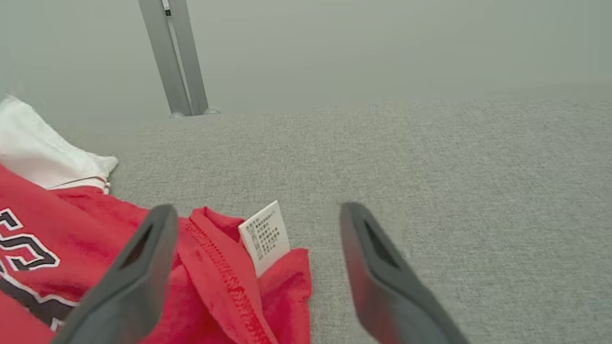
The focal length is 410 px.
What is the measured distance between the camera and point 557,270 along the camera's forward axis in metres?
0.23

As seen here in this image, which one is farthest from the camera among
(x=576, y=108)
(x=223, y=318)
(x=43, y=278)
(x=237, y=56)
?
(x=237, y=56)

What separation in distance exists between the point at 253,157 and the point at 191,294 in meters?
0.18

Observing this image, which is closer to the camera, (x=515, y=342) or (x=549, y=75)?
(x=515, y=342)

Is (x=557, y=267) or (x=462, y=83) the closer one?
(x=557, y=267)

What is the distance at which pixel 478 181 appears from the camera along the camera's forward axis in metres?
0.30

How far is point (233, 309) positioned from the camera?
15.9 cm

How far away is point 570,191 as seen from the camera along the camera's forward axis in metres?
0.29

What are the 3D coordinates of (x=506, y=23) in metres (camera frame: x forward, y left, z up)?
(0.706, -0.318, 0.237)

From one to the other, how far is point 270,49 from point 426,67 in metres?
0.27

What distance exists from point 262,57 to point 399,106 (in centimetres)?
36.1

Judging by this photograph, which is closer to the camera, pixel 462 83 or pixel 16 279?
pixel 16 279

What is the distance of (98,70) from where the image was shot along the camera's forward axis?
0.71 metres

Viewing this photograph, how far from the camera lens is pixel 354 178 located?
0.30 meters

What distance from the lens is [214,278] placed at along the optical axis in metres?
0.17

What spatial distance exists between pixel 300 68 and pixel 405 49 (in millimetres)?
177

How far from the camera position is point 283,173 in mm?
315

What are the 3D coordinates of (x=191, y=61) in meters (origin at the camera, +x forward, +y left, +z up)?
(0.712, 0.204, 0.199)

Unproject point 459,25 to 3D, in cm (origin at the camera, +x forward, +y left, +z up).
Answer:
(70.4, -24.4, 23.7)

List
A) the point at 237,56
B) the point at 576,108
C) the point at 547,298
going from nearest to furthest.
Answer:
the point at 547,298
the point at 576,108
the point at 237,56

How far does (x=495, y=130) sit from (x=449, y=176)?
0.284 feet

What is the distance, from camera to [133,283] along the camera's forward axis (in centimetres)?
7.7

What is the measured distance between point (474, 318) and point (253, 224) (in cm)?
11.6
